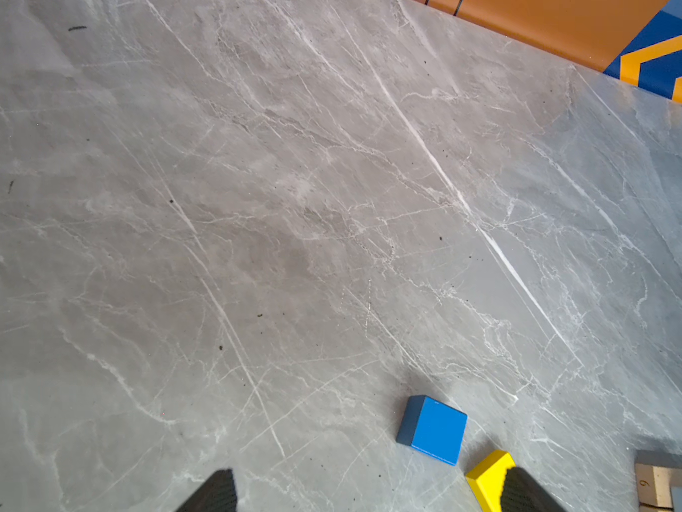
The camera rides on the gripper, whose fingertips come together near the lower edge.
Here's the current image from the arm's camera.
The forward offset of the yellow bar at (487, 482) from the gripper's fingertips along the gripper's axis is 8 centimeters.
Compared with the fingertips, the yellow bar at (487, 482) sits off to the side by 8 centimeters to the right.
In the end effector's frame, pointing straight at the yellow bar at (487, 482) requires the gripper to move down.
